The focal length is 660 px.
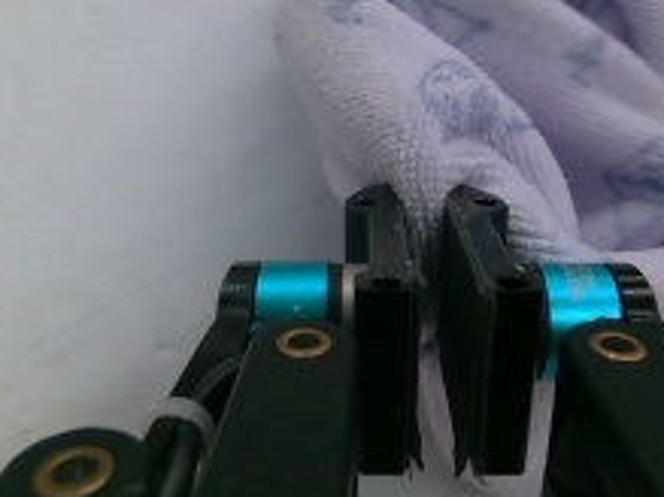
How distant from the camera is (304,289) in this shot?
8.4 cm

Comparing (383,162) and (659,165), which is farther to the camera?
(659,165)

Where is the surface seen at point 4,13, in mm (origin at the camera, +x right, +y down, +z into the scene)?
(-91, -65, 181)

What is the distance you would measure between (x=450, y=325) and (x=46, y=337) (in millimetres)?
84

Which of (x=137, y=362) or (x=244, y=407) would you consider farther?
(x=137, y=362)

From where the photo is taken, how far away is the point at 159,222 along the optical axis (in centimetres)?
15.4

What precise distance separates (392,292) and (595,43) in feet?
0.317

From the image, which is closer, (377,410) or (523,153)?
(377,410)

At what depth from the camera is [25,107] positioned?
164mm

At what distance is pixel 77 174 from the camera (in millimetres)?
156

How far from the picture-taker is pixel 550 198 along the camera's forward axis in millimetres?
114

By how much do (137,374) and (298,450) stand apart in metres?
0.084

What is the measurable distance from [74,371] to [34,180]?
49mm

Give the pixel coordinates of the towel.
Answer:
(501, 74)

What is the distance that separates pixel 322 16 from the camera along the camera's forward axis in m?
0.124

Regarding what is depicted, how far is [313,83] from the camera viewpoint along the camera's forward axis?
0.120 m

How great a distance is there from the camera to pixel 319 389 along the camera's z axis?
2.51 inches

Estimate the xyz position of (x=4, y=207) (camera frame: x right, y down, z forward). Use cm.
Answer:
(-7.2, -0.9, 14.7)
